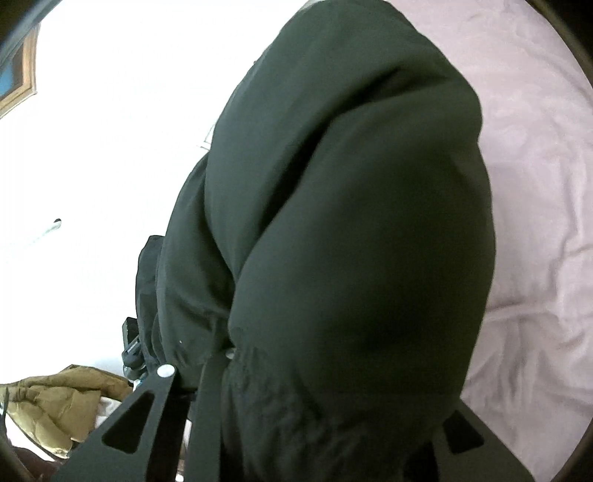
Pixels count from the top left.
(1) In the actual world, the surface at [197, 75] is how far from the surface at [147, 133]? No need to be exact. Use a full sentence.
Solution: The direct distance between the surface at [197, 75] and the surface at [147, 133] works out to 53 cm.
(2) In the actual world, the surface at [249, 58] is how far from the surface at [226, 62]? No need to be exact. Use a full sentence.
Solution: The direct distance between the surface at [249, 58] and the surface at [226, 62] works out to 12 cm.
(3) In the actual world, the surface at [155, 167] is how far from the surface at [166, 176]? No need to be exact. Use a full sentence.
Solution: The direct distance between the surface at [155, 167] and the surface at [166, 176] works out to 10 cm.
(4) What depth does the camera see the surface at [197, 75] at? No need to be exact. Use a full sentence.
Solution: The surface at [197, 75] sits 88 cm from the camera.
